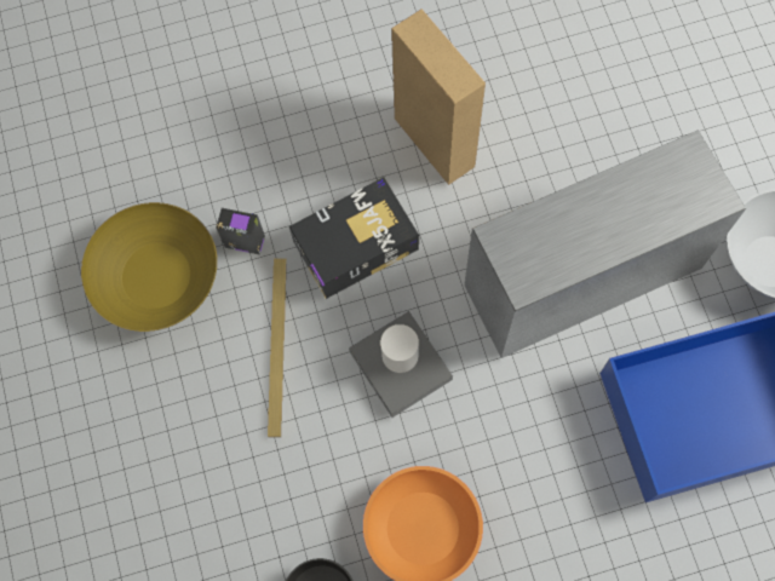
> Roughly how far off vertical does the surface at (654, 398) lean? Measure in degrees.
90°
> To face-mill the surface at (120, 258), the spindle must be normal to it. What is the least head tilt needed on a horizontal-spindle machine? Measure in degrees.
58°
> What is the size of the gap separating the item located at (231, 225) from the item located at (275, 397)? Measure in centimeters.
1.3 centimetres
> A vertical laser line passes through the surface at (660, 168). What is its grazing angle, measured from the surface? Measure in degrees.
90°
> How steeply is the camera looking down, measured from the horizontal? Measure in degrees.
72°
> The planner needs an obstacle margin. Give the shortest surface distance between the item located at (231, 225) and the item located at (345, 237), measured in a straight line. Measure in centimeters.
2.5 centimetres
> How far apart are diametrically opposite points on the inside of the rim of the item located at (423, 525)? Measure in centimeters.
8.8 centimetres
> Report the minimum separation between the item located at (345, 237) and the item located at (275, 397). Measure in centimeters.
1.3 centimetres
